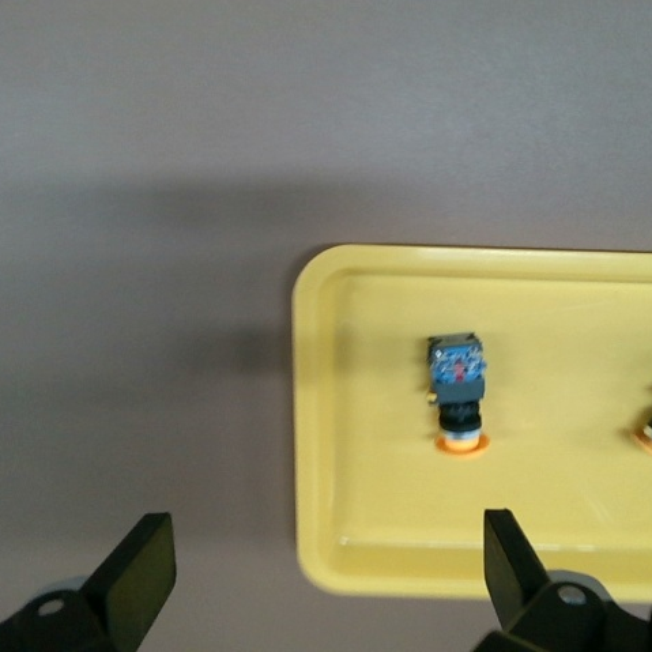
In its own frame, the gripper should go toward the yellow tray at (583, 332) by 16 centimetres to the right and 3 centimetres up.
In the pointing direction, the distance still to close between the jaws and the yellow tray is 20 centimetres.
